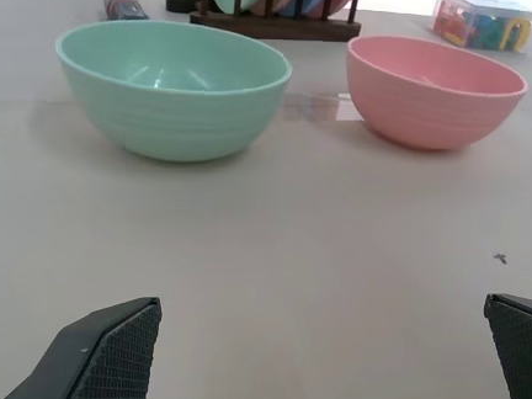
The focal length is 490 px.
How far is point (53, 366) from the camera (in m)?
0.069
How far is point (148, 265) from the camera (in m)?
0.225
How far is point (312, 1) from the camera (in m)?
0.567
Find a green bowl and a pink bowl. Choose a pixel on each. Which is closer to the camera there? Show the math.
Green bowl: at (173, 115), depth ≈ 26.2 cm
Pink bowl: at (429, 95), depth ≈ 31.8 cm
Compare the depths: 26.2 < 31.8
Closer to the camera: green bowl
